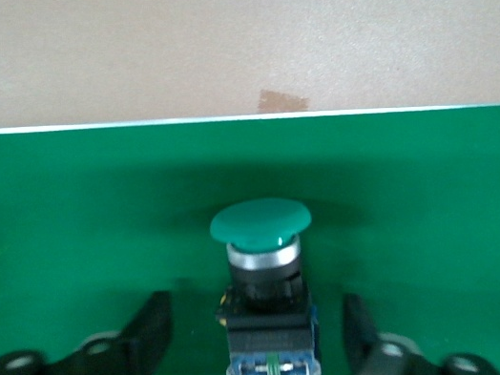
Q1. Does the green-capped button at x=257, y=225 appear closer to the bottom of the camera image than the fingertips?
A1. No.

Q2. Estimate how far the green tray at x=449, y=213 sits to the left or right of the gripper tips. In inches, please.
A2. 3.1 inches right.

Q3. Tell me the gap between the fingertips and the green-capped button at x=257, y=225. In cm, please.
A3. I estimate 4.4 centimetres.

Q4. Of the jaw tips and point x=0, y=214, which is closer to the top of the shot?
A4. Point x=0, y=214 is nearer the top of the shot than the jaw tips.

